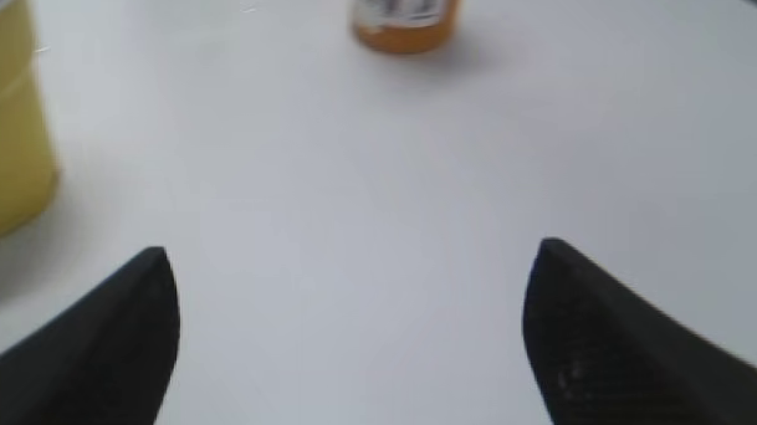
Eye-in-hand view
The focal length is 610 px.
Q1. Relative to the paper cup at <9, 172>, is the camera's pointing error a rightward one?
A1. yes

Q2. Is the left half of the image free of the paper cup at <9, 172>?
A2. no

